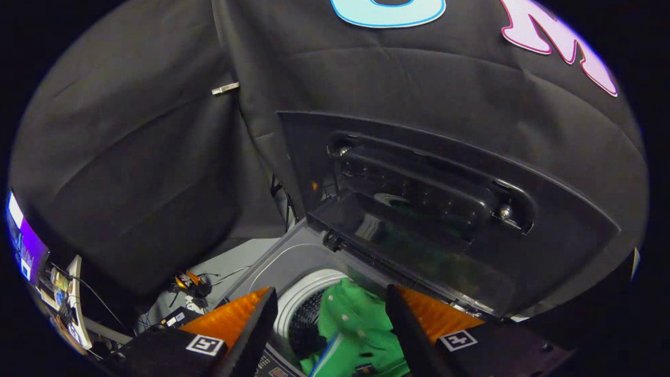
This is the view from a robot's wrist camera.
true distance the point at x=464, y=136 to the point at x=167, y=218: 115.8cm
Euclidean the point at x=517, y=154–the point at x=256, y=188: 108.5cm
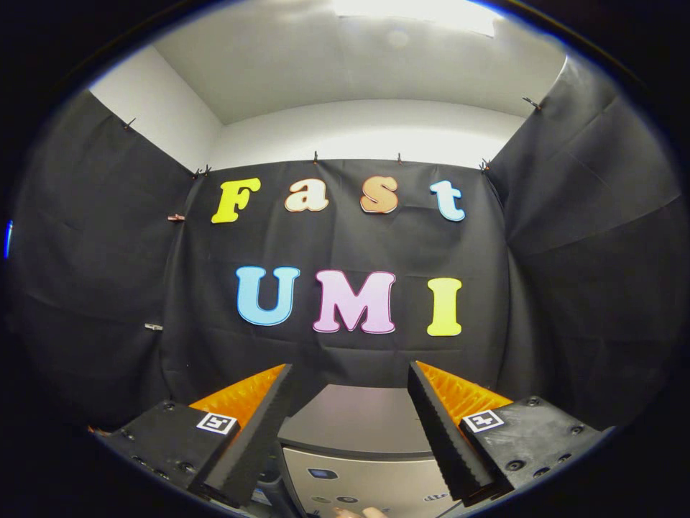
true distance the point at x=487, y=140 to the washing machine at x=359, y=439: 261.2cm
Euclidean the point at x=279, y=197–the point at x=396, y=226: 66.1cm
